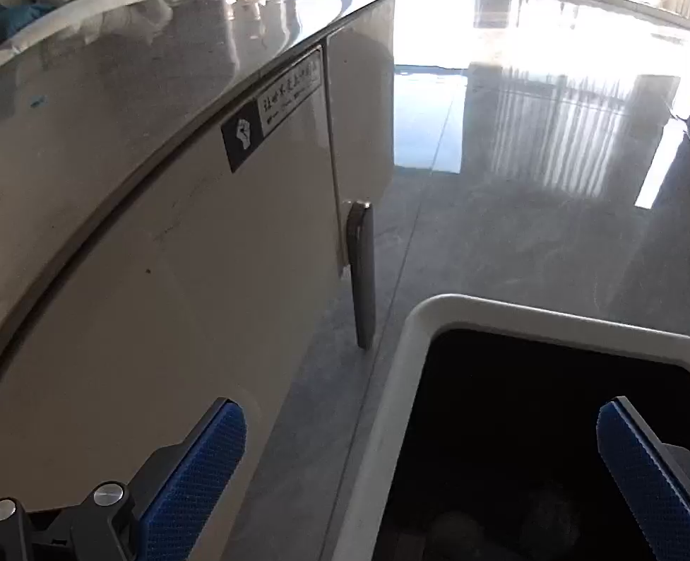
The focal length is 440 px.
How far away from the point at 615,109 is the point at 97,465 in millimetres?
1435

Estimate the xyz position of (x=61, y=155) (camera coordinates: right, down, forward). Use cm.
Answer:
(-13.8, -5.8, 17.0)

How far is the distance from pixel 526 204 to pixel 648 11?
327.3cm

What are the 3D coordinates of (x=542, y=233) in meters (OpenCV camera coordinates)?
(0.341, -0.084, 0.699)

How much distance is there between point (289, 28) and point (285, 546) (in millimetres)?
481

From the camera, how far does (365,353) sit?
22.54 inches

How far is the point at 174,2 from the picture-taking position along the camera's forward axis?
46.5cm

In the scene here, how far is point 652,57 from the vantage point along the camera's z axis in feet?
5.044

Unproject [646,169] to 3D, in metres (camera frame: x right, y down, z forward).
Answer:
(0.710, -0.274, 0.833)

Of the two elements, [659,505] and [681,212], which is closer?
[659,505]

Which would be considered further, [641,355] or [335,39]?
[335,39]

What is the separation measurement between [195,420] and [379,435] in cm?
10.3

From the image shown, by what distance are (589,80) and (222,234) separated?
153.0 cm

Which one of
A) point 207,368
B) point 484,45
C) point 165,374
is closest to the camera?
point 165,374

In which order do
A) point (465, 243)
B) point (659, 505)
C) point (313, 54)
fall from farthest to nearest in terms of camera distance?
point (465, 243) > point (313, 54) > point (659, 505)

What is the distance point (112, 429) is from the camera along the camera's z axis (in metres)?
0.157

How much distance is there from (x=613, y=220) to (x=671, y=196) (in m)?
0.229

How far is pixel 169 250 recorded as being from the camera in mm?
181

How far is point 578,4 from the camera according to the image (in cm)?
236.6

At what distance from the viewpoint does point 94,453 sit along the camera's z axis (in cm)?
14.5

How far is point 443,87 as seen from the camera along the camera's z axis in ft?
3.833

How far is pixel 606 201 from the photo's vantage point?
2.469 ft

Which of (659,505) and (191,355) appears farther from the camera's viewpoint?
(191,355)
